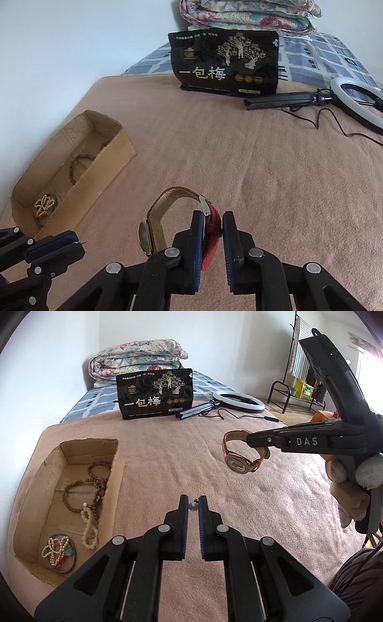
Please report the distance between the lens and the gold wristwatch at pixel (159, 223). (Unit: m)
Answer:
0.136 metres
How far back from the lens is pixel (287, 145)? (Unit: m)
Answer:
0.290 metres
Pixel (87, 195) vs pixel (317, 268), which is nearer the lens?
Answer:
pixel (317, 268)
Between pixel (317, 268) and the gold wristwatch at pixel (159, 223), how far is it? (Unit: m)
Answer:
0.111 metres
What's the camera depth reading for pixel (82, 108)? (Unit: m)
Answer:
0.510 metres
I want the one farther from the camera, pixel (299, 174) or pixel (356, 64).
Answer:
pixel (356, 64)
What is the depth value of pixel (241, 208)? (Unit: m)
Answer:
0.235 metres
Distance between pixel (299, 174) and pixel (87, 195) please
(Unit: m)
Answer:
0.326 metres
